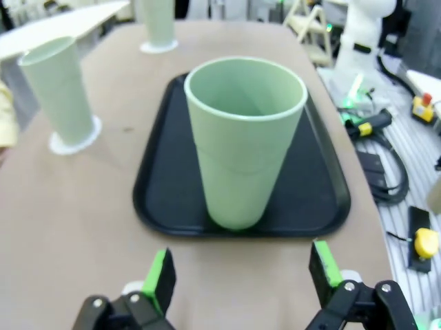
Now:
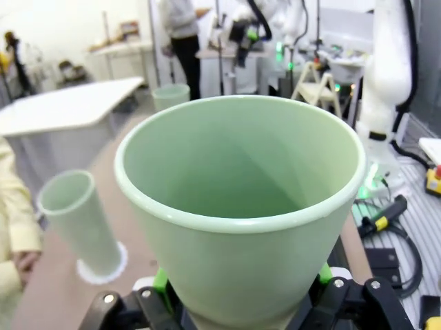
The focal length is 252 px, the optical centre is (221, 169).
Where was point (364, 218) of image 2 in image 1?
[347, 120]
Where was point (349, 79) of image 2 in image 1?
[341, 21]
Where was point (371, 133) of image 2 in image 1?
[356, 44]
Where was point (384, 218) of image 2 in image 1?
[367, 124]
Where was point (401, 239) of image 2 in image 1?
[385, 150]
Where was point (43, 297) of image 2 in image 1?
[12, 178]
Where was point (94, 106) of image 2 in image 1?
[80, 24]
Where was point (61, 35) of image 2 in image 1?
out of view
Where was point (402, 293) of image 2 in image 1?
[389, 199]
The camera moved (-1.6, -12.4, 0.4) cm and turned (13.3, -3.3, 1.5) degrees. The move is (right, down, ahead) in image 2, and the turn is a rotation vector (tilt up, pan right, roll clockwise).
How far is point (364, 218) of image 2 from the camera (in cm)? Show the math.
Match in image 1: (347, 120)
Lens distortion: too large to triangulate
Estimated depth ≈ 56.0 cm
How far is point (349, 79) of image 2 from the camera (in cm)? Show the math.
Match in image 1: (341, 21)
Lens distortion: too large to triangulate
Estimated depth ≈ 225.6 cm
